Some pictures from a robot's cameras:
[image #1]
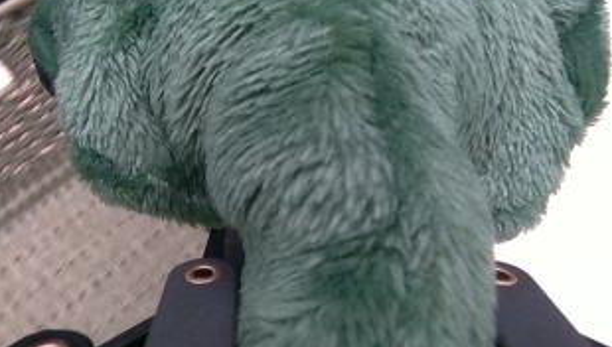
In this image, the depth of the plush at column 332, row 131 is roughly 0.066 m.
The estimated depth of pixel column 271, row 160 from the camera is 0.067 m.
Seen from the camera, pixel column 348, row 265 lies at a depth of 0.062 m.
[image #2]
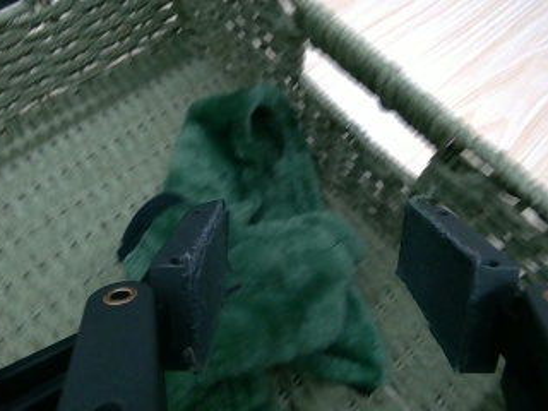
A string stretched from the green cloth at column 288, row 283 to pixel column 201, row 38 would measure 0.217 m.
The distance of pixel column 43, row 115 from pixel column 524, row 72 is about 0.371 m.
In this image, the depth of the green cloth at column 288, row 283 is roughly 0.153 m.
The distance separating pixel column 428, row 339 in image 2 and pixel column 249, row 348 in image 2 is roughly 0.115 m.
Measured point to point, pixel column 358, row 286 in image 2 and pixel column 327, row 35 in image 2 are 0.138 m apart.
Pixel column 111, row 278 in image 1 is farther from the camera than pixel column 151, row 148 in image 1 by 0.195 m.
